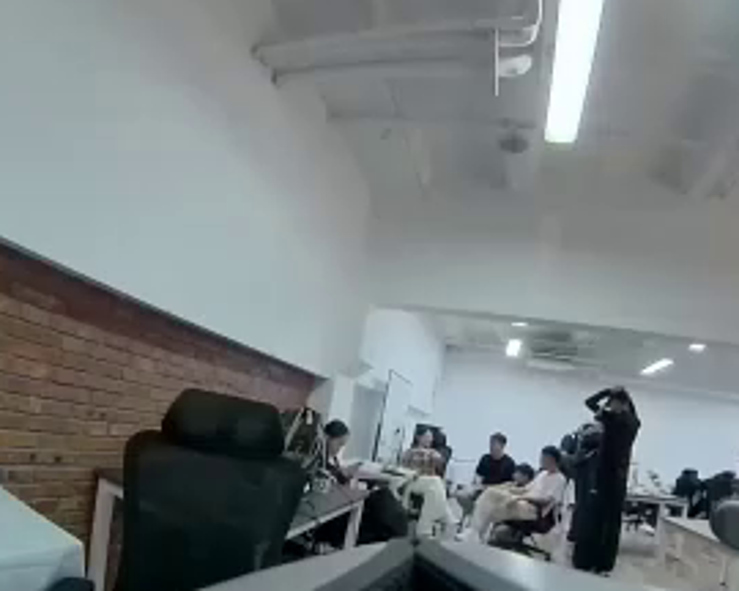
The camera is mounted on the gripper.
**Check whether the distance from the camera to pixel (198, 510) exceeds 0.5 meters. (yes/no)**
yes

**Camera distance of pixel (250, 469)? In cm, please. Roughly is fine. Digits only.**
110

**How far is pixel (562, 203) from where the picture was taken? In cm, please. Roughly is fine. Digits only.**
314

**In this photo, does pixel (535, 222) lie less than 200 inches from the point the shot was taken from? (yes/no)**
yes

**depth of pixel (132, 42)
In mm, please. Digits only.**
1250

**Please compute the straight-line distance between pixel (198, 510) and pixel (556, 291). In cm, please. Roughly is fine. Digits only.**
277

